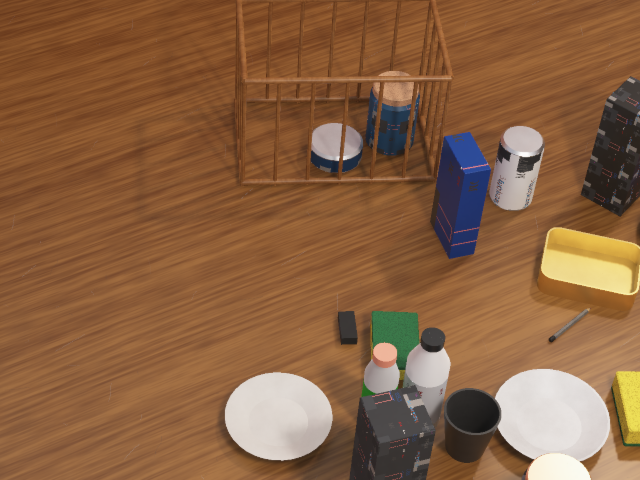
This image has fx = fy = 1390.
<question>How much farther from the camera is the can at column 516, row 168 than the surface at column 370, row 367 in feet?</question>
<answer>1.0</answer>
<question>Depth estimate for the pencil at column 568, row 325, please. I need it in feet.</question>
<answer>6.5</answer>
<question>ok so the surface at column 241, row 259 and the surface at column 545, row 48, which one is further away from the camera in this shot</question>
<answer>surface at column 545, row 48</answer>
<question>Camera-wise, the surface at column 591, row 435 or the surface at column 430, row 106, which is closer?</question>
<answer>surface at column 591, row 435</answer>
